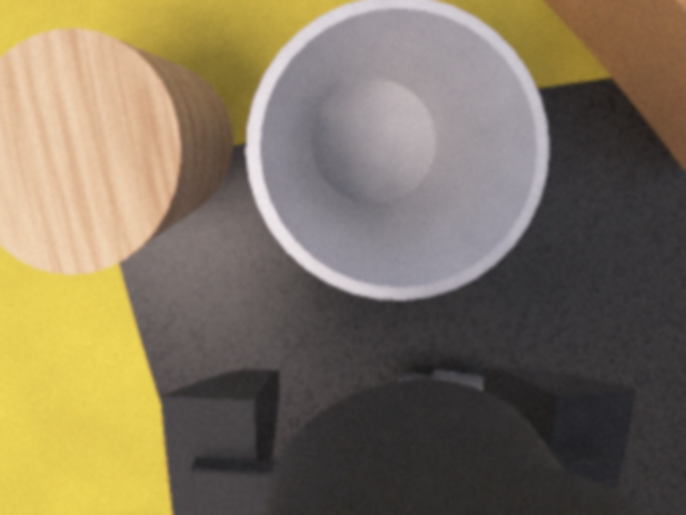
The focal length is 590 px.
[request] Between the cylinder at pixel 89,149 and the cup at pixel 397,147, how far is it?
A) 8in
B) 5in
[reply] B
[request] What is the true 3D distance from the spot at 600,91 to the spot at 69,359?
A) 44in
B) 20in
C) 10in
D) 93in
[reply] C
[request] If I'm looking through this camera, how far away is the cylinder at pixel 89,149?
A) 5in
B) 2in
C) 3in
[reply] A
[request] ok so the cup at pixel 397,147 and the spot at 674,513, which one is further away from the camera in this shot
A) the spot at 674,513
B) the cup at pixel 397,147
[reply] A
